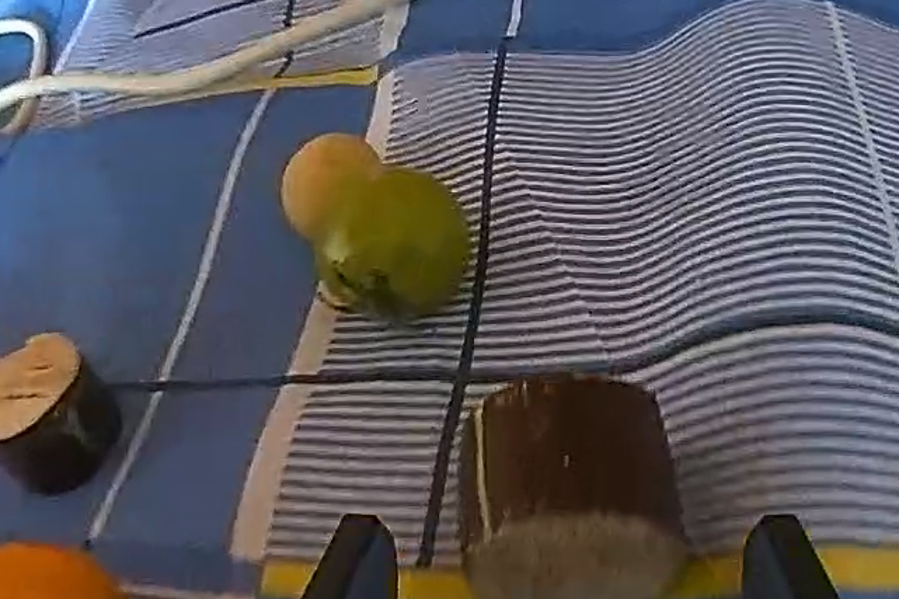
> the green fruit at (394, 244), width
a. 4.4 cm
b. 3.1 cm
b.
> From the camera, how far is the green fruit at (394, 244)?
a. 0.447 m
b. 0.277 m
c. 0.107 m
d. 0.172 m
d.
